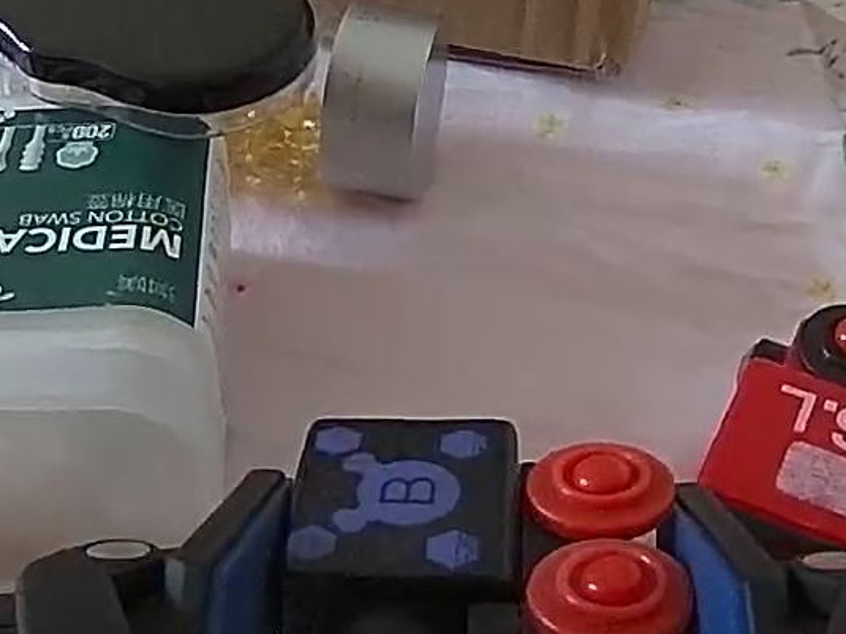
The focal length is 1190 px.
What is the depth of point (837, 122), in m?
0.28
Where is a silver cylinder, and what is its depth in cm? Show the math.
Position in the image: (383, 120)
Endpoints: (366, 196), (390, 11)
Size in the image = √((390 - 366)² + (196 - 11)²) = 187 px
Actual size ≈ 3.8 cm
Distance from the camera = focal length × actual size / size in the image = 1190 × 3.8 / 187 = 24.2 cm
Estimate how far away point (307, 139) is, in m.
0.25
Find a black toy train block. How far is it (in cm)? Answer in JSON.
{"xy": [410, 535], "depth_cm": 12.6}
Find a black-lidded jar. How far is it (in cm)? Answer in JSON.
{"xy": [114, 33], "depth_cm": 20.2}
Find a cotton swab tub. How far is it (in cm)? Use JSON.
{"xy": [27, 313], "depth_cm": 16.7}
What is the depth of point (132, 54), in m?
0.20
